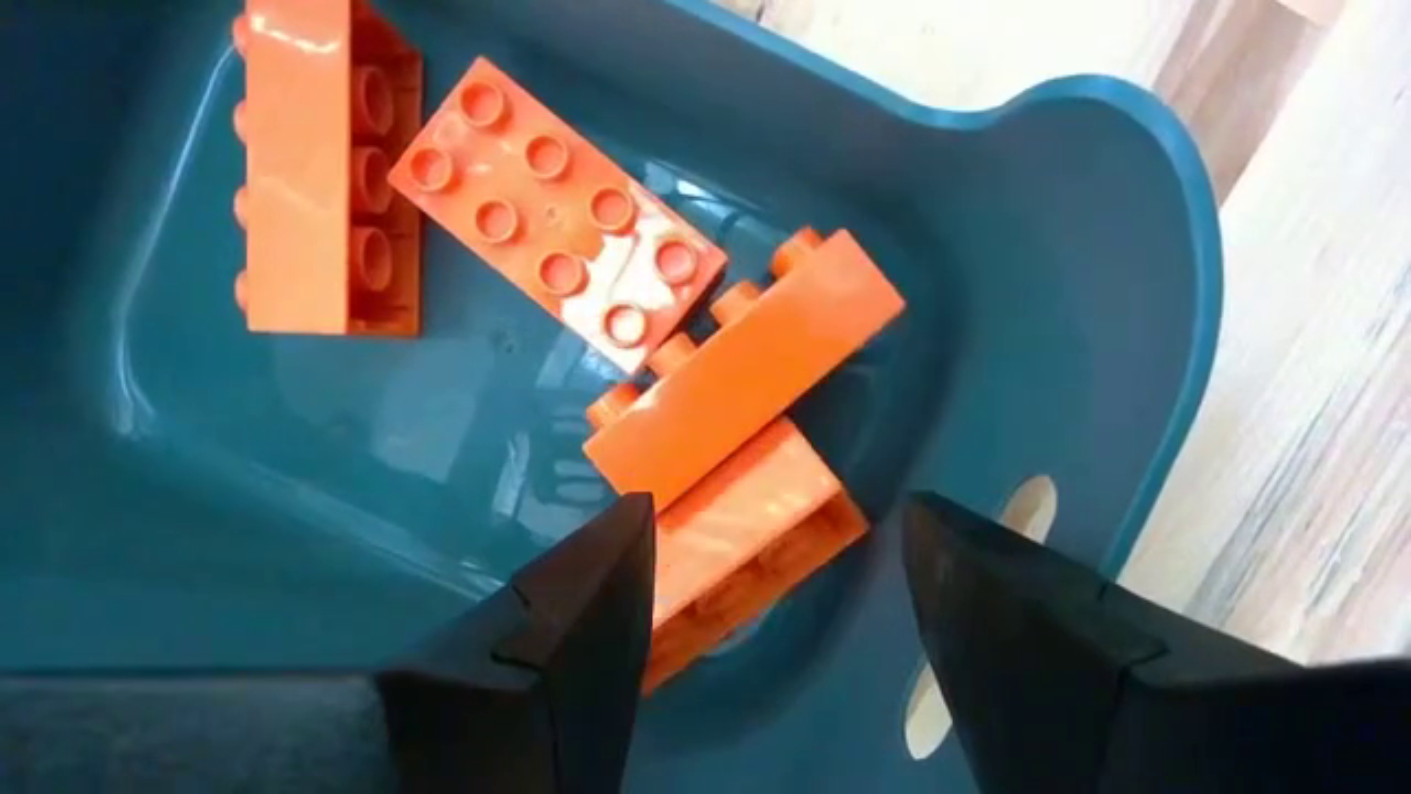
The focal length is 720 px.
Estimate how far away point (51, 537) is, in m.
0.136
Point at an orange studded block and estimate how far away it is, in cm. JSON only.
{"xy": [673, 428], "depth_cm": 13.6}
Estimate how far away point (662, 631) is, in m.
0.142
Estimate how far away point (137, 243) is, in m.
0.165
